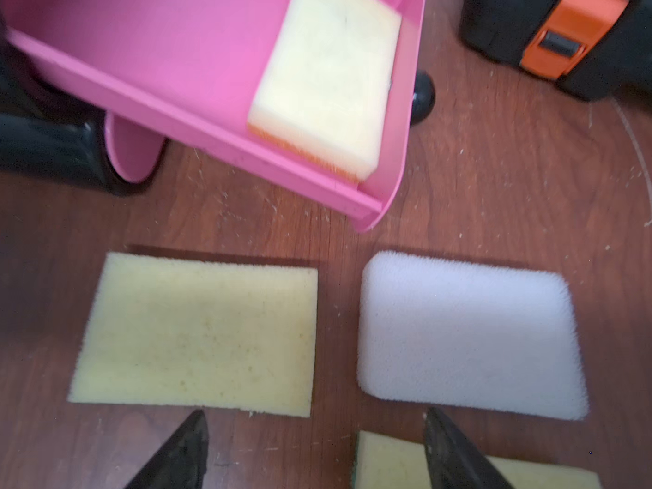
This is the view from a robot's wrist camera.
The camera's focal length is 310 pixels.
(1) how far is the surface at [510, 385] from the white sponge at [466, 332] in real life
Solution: approx. 3.3 centimetres
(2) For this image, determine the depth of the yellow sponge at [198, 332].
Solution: approx. 16.3 centimetres
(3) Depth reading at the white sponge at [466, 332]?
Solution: approx. 17.3 centimetres
